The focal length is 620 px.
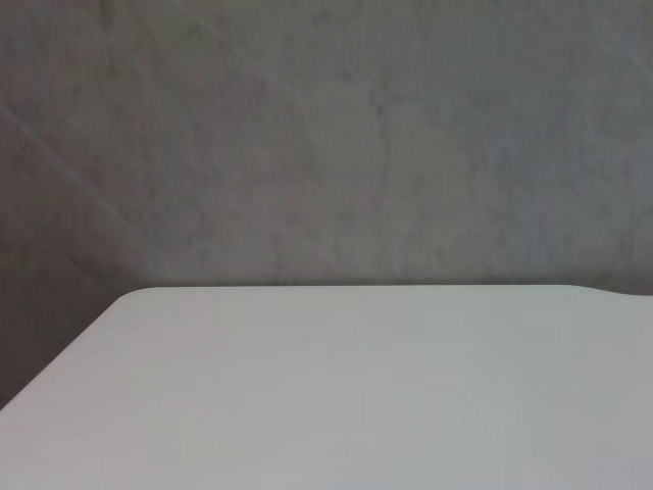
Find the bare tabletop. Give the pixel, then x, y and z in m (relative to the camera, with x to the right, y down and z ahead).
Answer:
(337, 399), at (0.011, 0.092, 0.378)

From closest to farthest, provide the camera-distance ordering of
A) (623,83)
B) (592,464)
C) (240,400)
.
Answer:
(592,464), (240,400), (623,83)

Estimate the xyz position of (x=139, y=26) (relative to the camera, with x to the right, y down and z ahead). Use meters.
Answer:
(-0.142, -0.175, 0.494)

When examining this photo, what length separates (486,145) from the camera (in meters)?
0.506

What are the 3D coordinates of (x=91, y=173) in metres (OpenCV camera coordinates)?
(-0.196, -0.064, 0.537)

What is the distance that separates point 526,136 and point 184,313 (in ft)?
1.019

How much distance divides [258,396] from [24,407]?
0.472ft

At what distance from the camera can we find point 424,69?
0.490 m

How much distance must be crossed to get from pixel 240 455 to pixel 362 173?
0.885 ft

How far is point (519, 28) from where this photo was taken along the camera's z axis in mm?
473

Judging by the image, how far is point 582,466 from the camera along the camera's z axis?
12.33 inches

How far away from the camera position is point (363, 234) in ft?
1.782

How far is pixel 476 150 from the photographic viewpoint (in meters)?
0.508

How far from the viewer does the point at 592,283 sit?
539mm

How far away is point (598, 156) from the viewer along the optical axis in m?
0.497

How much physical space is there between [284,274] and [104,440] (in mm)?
243

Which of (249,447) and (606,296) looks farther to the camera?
(606,296)

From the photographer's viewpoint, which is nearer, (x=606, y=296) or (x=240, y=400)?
(x=240, y=400)
